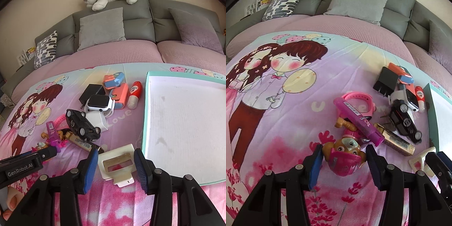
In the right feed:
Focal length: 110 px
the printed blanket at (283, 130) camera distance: 13.6 centimetres.
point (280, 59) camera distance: 20.5 centimetres.
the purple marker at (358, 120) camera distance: 12.0 centimetres.
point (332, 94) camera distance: 17.7 centimetres.
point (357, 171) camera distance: 12.4 centimetres.
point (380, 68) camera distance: 23.3 centimetres.
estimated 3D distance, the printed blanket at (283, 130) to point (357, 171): 11.6 centimetres.
